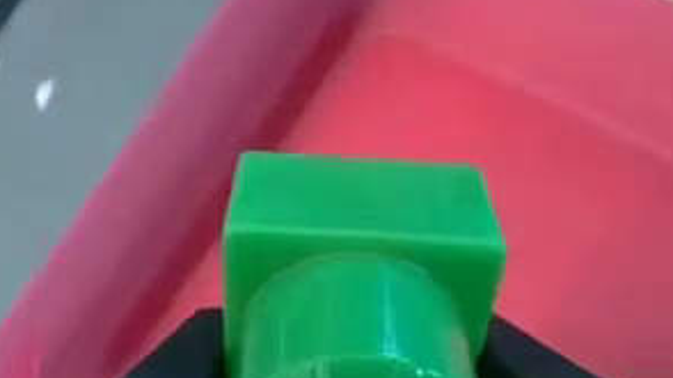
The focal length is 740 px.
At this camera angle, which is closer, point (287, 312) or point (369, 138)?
point (287, 312)

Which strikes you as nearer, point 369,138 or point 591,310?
point 591,310

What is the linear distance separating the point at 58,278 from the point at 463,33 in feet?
0.513

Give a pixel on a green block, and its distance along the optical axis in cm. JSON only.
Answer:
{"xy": [360, 333], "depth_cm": 7.3}

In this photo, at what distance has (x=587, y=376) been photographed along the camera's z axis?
3.24 inches

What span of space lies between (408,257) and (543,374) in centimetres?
1.9

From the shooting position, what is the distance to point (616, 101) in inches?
9.55

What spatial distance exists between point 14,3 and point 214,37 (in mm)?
1423

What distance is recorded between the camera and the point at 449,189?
94 mm

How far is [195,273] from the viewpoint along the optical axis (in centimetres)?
26.4

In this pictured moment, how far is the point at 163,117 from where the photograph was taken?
219 millimetres

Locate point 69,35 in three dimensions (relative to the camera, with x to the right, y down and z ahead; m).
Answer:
(-0.510, -0.293, 1.392)

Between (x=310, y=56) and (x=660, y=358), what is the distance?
149 mm

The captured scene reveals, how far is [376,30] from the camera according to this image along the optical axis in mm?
275

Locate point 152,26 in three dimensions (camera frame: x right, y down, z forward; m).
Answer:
(-0.333, -0.293, 1.329)

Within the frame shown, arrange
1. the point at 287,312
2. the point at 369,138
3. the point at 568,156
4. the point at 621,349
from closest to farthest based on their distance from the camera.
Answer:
1. the point at 287,312
2. the point at 621,349
3. the point at 568,156
4. the point at 369,138

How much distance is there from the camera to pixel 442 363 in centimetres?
7.4

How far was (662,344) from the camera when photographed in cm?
22.0
